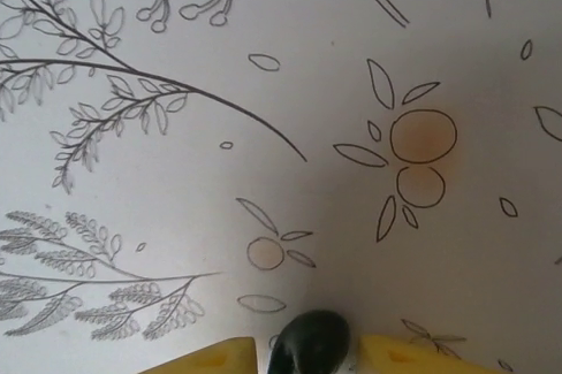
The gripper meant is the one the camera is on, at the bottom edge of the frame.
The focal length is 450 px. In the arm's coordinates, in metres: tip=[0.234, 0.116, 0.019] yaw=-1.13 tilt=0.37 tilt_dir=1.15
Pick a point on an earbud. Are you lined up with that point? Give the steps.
Earbud: pixel (310, 346)
Spot straight below the gripper: (307, 356)
Offset right in the image ≈ 0.001 m
Offset up in the image ≈ 0.002 m
Image right, in the arm's axes = (cos(yaw), sin(yaw)) = (cos(-1.13), sin(-1.13)) = (0.427, -0.904)
Image up, in the arm's axes = (-sin(yaw), cos(yaw)) = (0.904, 0.427)
Move = offset right · image right + offset up · image up = 0.001 · (0.427, -0.904) + 0.002 · (0.904, 0.427) = (0.002, 0.000) m
Goal = tip + move = (0.234, 0.116) + (0.002, 0.000) = (0.236, 0.116) m
Distance to move = √(0.002² + 0.000²) = 0.002 m
Lined up (within 0.02 m)? 0.002 < 0.02, so yes
